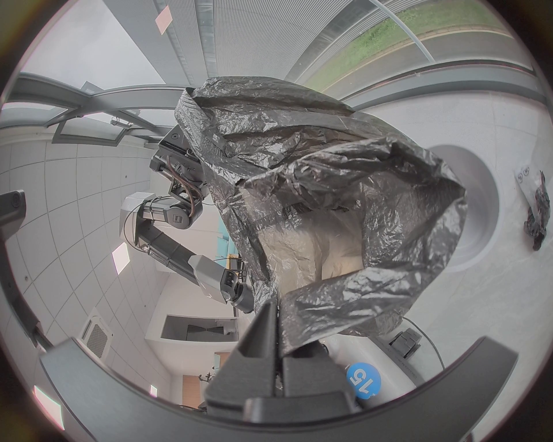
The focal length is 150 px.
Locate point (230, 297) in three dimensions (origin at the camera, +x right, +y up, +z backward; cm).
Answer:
(-13.1, -21.7, -39.4)

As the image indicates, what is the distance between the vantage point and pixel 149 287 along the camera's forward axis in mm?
3825

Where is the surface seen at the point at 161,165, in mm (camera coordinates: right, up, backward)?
(-194, 96, -206)

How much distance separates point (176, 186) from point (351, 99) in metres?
0.892

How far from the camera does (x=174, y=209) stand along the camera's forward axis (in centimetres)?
27.2

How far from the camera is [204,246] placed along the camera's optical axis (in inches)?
164.83

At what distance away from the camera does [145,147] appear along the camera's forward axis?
2647mm

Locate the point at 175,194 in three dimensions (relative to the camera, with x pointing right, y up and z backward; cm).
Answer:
(-20.5, 5.6, -26.7)

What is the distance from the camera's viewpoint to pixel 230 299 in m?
0.398

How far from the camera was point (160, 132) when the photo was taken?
182.2cm

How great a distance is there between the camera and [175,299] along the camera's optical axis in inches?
177.66

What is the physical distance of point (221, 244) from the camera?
4274 mm

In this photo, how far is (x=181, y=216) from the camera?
0.280 metres
